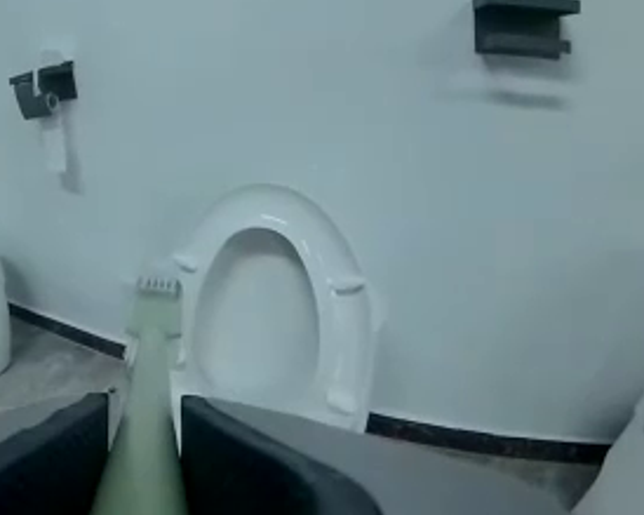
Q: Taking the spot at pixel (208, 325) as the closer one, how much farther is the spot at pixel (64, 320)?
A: 23.8 inches.
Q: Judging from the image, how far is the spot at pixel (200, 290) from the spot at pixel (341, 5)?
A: 23.7 inches.
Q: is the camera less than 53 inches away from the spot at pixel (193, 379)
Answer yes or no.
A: Yes.
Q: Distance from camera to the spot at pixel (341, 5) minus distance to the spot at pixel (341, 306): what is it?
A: 4.2 inches.
